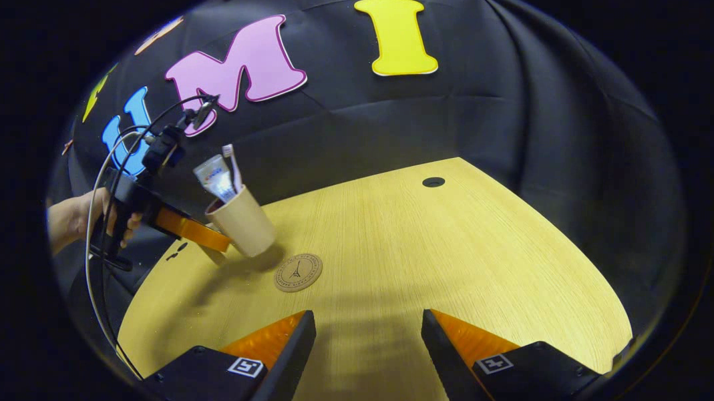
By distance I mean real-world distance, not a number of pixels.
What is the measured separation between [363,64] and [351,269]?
487 millimetres

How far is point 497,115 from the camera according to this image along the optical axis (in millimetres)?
474

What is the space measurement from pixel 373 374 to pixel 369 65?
0.610m

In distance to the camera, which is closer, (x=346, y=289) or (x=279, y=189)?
(x=346, y=289)

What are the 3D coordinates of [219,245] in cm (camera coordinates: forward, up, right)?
(24.9, -6.6, -19.2)

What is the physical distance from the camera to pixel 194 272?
39.8 centimetres

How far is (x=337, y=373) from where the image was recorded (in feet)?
0.499

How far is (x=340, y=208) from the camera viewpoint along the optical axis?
0.484m

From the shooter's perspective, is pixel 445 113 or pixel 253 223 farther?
pixel 445 113

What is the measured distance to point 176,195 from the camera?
0.554m

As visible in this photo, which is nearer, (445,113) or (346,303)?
(346,303)

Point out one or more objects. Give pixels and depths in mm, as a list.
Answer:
- cup (243, 220): 262 mm

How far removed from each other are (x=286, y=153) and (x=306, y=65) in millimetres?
267

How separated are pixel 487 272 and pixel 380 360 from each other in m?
0.174

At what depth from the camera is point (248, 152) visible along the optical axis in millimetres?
514

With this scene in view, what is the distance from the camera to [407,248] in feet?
1.007

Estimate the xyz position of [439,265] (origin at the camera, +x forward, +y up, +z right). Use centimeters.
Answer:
(25.8, -9.5, 10.9)

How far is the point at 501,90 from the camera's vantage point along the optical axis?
43.0 cm
